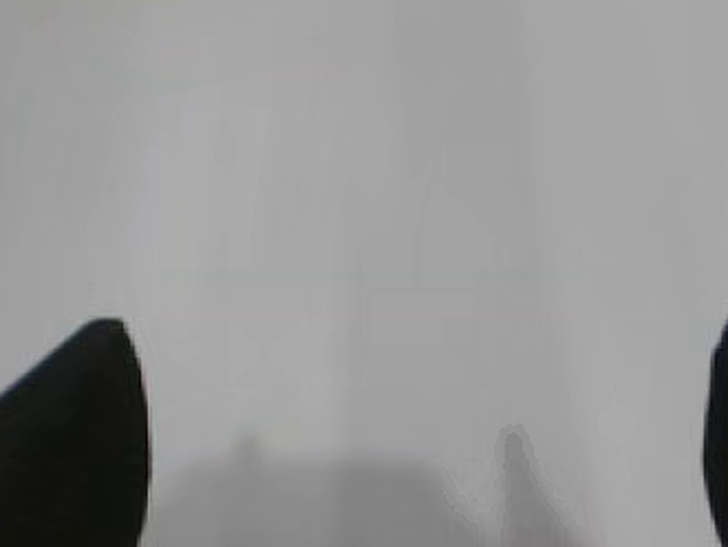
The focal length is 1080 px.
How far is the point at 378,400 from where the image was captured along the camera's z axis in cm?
29.8

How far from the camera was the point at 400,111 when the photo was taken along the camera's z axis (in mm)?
346

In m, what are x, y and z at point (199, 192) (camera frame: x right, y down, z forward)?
(-0.050, -0.025, 0.334)

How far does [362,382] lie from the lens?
0.300 m

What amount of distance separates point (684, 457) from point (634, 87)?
0.125 metres

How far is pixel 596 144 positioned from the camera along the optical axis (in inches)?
13.23

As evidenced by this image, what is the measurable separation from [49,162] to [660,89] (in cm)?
19.6

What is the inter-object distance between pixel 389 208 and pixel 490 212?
0.101 ft

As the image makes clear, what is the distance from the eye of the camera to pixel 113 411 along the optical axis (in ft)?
0.367

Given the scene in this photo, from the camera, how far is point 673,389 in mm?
295

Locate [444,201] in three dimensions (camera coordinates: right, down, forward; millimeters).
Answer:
(24, -22, 328)

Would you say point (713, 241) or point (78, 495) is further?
point (713, 241)

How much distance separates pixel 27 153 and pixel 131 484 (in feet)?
0.814

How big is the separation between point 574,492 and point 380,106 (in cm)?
13.7

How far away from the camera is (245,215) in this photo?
329 mm

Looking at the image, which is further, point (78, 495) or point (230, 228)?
point (230, 228)

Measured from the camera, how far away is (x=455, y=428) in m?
0.293

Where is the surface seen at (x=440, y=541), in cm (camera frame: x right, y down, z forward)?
(1.9, 6.7, 27.9)

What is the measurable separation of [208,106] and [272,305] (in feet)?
0.251

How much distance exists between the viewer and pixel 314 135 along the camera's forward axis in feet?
1.125

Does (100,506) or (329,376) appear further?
(329,376)
